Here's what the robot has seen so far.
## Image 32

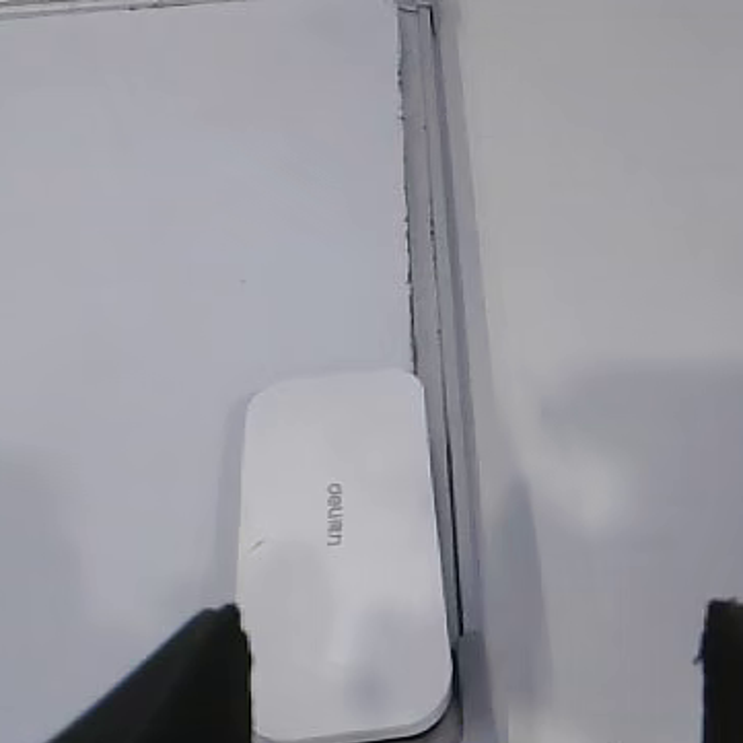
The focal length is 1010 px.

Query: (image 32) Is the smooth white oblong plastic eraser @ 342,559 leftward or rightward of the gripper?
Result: Should be left.
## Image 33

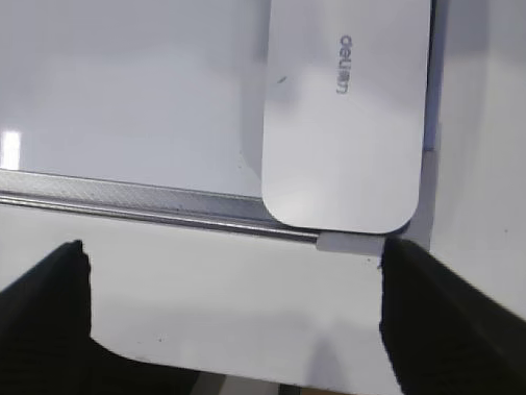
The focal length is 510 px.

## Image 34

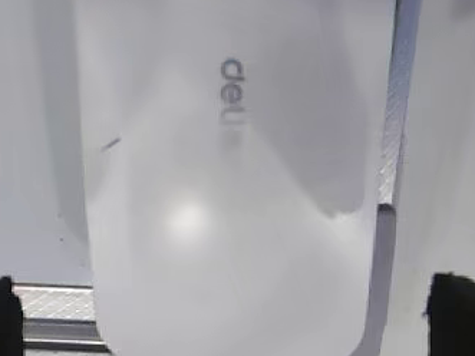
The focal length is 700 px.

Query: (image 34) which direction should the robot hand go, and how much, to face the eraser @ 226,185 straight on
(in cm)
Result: Slide 0.2 cm right and 0.3 cm up.
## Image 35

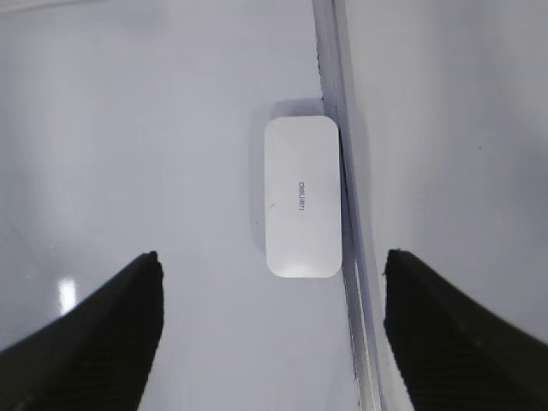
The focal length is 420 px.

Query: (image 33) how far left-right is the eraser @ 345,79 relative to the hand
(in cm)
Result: Best guess: 4.8 cm right.
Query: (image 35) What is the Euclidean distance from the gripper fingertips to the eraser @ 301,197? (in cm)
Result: About 23.2 cm straight-line.
